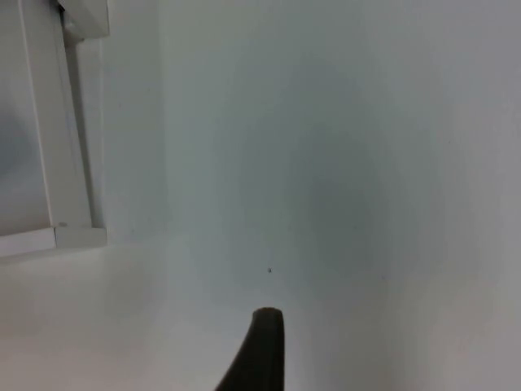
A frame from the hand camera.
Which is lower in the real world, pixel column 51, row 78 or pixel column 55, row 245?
Pixel column 51, row 78 is lower.

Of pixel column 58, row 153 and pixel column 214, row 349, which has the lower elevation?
Pixel column 214, row 349 is lower.

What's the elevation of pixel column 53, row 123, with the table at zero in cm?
It's 4.6 cm up.

